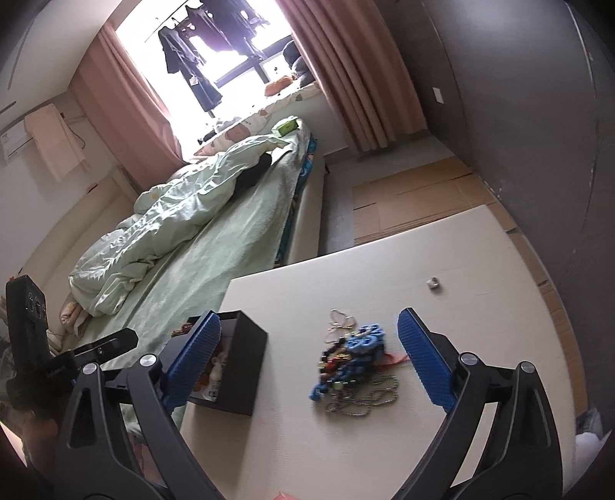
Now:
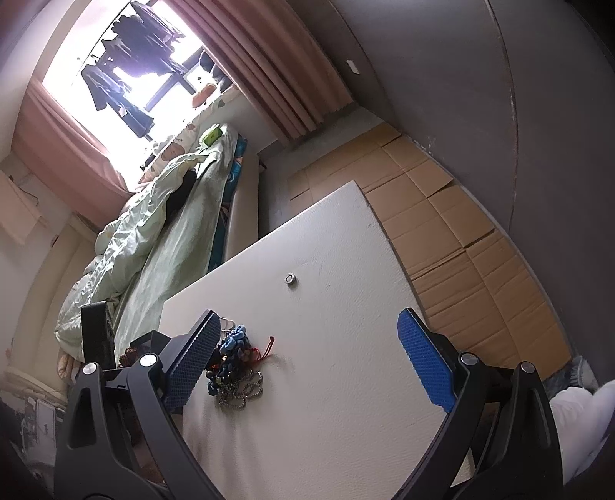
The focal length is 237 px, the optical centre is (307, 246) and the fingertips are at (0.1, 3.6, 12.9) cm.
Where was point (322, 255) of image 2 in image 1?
[468, 265]
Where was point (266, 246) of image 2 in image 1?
[396, 245]
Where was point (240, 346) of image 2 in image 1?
[381, 347]
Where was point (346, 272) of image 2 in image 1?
[495, 285]
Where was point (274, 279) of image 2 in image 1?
[412, 280]
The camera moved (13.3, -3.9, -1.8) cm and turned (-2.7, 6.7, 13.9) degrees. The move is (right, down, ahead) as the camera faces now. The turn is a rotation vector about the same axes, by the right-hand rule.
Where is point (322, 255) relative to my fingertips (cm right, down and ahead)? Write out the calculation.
Match in image 1: (468, 265)
Lens distortion: too large to triangulate
Depth by eye ≈ 25.7 cm
Right of the camera = (x - centre x) × depth / focal length = (322 - 307) × 25.7 / 237 = 1.6 cm
Down from the camera = (y - centre y) × depth / focal length = (255 - 246) × 25.7 / 237 = 1.0 cm
Offset = (right, down, depth) - fingertips = (1.6, 1.0, 25.7) - (0.1, 3.6, 12.9) = (1.5, -2.6, 12.8) cm
Would closing now pinch that exact spot? no
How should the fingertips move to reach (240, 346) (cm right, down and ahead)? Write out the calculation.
Match in image 1: (381, 347)
Lens distortion: too large to triangulate
Depth by eye ≈ 22.9 cm
Right of the camera ≈ -7.2 cm
Down from the camera ≈ 10.6 cm
Offset = (right, down, depth) - fingertips = (-7.2, 10.6, 22.9) - (0.1, 3.6, 12.9) = (-7.3, 7.0, 10.0) cm
Would closing now pinch that exact spot? no
